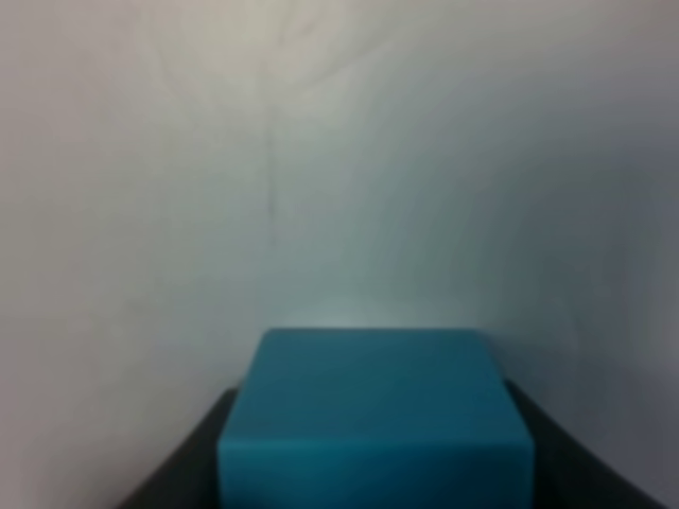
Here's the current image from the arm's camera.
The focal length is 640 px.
**For this image, determine the depth of the blue cube near column 373, row 419. Give it in cm.**
9.4 cm

**depth from camera for the point at column 344, row 341
Give it in cm.**
11.4 cm

**Can you tell how far the point at column 224, row 483 is from the camera (cm)?**
9.0 cm

**Checking: how far is the point at column 72, row 256 from my camera right now (cm)?**
11.5 cm

